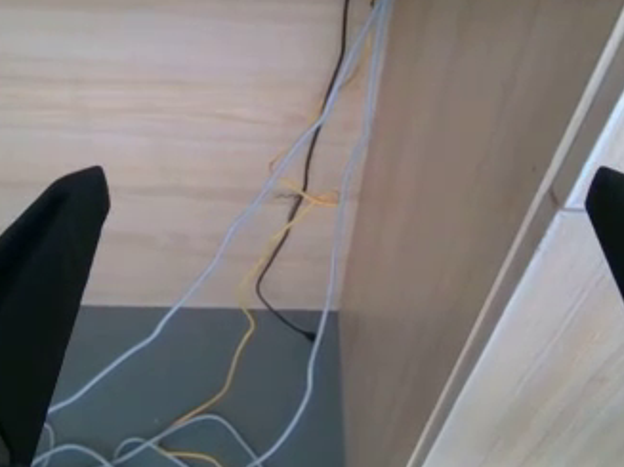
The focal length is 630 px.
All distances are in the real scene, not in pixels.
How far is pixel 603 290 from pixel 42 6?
702 millimetres

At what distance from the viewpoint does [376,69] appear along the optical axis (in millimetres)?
796

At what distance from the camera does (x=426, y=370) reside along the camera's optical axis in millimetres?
556

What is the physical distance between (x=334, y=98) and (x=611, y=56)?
1.956 feet

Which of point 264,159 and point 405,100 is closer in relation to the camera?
point 405,100

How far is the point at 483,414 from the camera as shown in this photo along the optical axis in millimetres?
485

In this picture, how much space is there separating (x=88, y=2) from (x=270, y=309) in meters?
0.643

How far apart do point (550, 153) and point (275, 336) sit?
0.895 meters

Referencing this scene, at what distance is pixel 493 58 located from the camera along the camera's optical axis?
0.419 meters

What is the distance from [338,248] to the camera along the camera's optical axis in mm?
1077

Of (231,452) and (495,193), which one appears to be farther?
(231,452)

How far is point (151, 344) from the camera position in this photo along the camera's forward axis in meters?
1.146

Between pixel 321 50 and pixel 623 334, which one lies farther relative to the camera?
pixel 321 50

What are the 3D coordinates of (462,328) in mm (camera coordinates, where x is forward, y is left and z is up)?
(458, -109, -69)

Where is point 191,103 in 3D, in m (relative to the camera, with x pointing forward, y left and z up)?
(0.864, 0.163, 0.177)

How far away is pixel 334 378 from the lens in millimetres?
1122

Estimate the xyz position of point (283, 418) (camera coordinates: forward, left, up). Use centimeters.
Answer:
(107.7, 4.6, -31.2)

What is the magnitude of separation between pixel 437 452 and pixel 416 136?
0.294 metres

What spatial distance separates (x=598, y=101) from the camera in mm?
274

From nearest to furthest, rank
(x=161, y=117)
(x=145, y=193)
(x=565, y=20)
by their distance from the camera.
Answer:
(x=565, y=20) < (x=161, y=117) < (x=145, y=193)

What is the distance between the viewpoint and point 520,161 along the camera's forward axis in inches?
14.30

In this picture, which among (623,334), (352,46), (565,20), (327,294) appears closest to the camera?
(565,20)

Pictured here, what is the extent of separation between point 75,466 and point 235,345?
32.1 centimetres
